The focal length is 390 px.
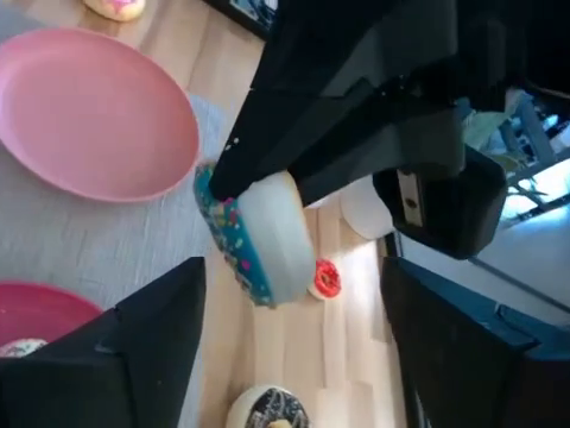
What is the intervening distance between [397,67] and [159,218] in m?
0.320

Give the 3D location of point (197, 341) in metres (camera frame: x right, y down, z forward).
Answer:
(-0.022, 0.032, 0.096)

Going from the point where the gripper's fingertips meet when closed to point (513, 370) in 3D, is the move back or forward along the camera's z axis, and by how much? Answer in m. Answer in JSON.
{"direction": "back", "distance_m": 0.047}

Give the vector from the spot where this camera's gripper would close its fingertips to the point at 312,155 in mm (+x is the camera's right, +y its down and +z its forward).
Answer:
(3, -36, 5)

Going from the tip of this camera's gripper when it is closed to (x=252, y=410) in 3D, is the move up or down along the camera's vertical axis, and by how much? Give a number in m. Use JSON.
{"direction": "down", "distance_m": 0.147}

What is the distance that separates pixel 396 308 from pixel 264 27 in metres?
0.623

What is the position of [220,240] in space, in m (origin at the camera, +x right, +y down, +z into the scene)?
(-0.017, 0.007, 0.099)

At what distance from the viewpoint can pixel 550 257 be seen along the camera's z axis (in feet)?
11.209

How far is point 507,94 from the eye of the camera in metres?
0.137

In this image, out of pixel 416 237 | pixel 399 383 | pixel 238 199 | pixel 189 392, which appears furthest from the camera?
pixel 399 383

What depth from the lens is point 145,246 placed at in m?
0.359

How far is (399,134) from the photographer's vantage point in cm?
12.0

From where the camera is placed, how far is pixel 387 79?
0.106 m

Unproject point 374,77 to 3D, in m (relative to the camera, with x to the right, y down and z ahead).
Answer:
(0.024, -0.036, 0.104)

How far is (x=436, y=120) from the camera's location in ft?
0.397

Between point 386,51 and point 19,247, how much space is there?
31.1 centimetres

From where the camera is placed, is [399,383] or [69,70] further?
[399,383]

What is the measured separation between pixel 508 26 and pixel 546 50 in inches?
0.52

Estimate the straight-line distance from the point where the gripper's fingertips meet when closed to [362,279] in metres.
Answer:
0.442

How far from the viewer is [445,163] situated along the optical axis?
132mm

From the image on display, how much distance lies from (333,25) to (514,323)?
84mm

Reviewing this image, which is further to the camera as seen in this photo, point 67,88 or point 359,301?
point 359,301

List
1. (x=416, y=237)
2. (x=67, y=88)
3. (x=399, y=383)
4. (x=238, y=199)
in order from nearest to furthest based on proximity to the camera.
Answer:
(x=238, y=199)
(x=416, y=237)
(x=67, y=88)
(x=399, y=383)

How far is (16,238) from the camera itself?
0.293 metres

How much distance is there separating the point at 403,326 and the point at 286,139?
5.5cm

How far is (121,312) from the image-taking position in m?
0.071

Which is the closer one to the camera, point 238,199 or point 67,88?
point 238,199
